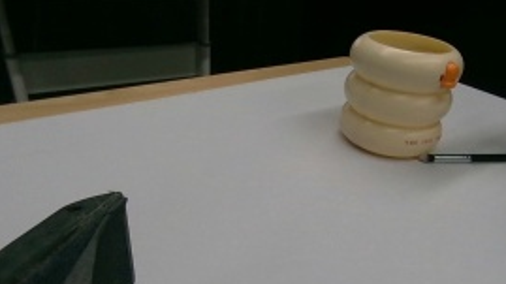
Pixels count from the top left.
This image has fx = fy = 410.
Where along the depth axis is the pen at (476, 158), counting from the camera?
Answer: 404 millimetres
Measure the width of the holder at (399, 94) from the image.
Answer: 96 millimetres
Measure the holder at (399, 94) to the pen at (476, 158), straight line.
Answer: 117 millimetres
